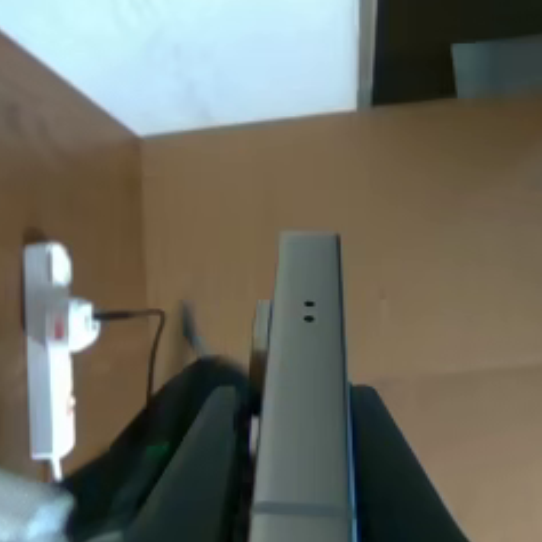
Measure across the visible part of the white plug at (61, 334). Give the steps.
Real size ~ 20.8 cm
Opposite edges: (57, 242), (67, 454)
Size in the image = sqrt((67 - 57)**2 + (454 - 242)**2) = 212 px
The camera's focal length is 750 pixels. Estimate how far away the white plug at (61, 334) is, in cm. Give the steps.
Distance = focal length * real size / size in the image = 750 * 20.8 / 212 = 73.6 cm
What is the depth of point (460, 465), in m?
1.046
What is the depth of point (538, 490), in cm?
102.4
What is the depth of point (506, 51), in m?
1.142
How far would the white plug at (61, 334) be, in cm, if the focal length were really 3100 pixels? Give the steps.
Distance = focal length * real size / size in the image = 3100 * 20.8 / 212 = 304.2 cm
